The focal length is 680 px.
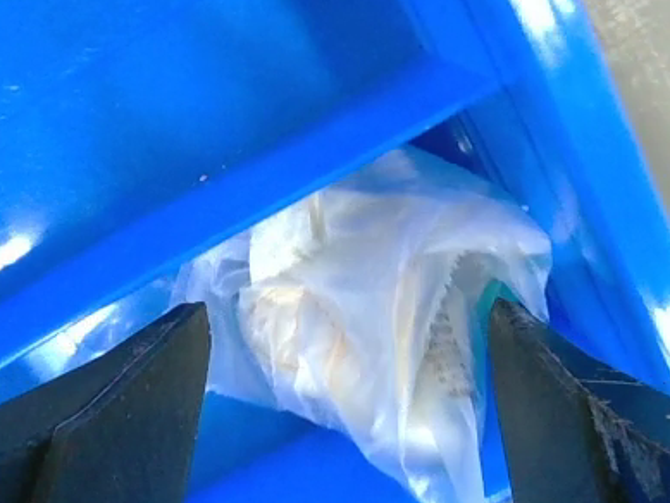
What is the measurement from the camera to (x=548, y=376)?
0.10 metres

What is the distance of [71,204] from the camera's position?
179 millimetres

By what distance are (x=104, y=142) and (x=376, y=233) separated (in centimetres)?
7.7

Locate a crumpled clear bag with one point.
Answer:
(367, 286)

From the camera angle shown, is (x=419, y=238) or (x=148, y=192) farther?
(x=148, y=192)

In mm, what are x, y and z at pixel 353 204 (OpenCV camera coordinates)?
(4, -11, 156)

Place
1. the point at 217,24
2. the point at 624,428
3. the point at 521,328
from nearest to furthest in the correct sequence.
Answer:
1. the point at 624,428
2. the point at 521,328
3. the point at 217,24

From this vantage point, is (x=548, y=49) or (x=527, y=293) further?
(x=527, y=293)

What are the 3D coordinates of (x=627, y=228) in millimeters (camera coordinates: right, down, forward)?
(48, -4, 109)

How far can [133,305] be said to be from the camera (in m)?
0.19

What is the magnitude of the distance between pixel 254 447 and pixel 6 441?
0.14 meters

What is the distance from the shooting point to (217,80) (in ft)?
0.56

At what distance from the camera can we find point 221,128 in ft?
0.57

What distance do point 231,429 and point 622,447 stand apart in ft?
0.48

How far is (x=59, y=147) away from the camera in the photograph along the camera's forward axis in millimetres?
174

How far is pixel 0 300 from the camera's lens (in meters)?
0.19

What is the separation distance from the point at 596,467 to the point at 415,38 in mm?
119

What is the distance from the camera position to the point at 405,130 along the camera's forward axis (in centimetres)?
13.1

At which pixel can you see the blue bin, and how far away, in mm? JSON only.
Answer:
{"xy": [42, 78], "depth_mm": 167}
